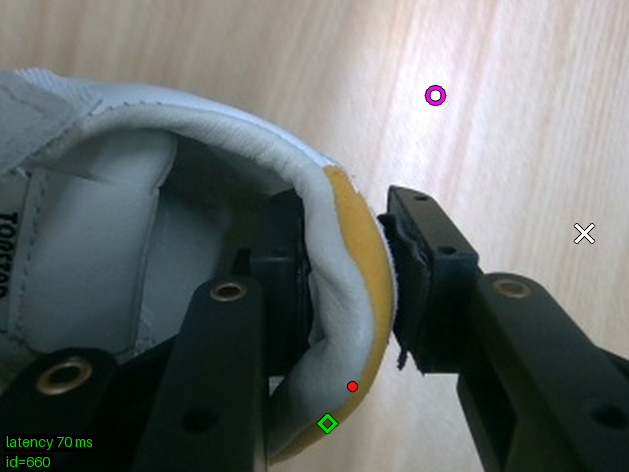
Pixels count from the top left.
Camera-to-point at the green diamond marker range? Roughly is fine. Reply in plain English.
8 centimetres or so.
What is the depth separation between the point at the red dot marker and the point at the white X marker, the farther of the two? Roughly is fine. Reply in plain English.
About 7 centimetres further away.
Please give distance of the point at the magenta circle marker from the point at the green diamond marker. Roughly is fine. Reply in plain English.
Around 11 centimetres, point to point.
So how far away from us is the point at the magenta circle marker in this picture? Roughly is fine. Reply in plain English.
It's about 14 centimetres away.
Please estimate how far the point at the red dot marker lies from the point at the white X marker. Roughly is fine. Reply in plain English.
About 11 centimetres, straight-line.
